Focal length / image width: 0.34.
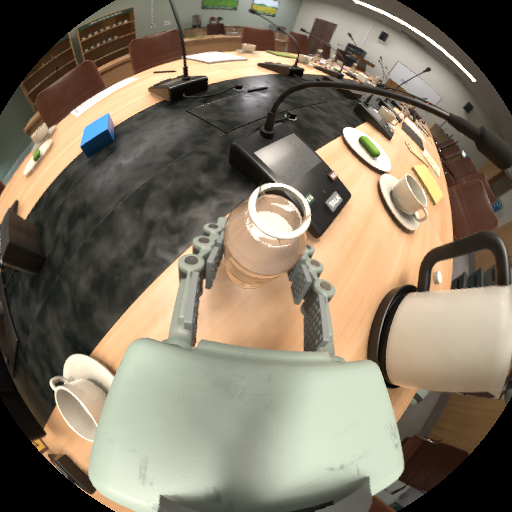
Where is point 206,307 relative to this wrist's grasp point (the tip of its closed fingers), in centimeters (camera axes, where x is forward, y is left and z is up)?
(3.4, 5.6, -6.7)

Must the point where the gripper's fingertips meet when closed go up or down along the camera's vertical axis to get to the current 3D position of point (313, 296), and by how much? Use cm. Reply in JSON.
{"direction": "down", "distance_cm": 3.4}

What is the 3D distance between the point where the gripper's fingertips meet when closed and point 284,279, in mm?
75

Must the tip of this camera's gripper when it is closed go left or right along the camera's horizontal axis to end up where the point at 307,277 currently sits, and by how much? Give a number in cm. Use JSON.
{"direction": "right", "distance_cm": 3.0}

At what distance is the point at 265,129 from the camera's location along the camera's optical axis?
195mm

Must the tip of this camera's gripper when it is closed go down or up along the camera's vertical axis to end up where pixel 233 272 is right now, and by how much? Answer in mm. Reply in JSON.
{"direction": "down", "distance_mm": 22}

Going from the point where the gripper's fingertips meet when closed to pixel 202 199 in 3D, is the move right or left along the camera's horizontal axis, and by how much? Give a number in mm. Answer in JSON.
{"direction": "left", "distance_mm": 72}

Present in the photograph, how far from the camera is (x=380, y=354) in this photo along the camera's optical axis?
0.176m

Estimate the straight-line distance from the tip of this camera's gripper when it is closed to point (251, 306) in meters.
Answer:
0.079

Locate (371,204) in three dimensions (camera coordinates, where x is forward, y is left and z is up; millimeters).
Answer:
(272, -217, 97)

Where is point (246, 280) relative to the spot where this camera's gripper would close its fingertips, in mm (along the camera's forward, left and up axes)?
(-20, 9, -28)

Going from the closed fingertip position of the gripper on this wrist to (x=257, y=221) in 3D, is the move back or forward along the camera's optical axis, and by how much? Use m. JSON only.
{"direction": "back", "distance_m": 0.074}

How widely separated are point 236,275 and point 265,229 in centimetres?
6.6

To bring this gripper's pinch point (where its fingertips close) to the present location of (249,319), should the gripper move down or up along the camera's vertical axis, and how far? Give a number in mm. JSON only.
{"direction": "down", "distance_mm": 81}

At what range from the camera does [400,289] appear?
0.682 ft

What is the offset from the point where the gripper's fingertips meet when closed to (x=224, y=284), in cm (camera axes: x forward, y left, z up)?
(4.4, 3.7, -4.2)

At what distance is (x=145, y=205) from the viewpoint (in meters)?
0.202

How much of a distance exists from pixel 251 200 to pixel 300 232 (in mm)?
27

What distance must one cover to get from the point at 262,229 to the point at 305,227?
0.021m

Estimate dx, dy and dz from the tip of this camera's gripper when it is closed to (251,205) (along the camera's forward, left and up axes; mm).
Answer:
(-72, 4, 13)
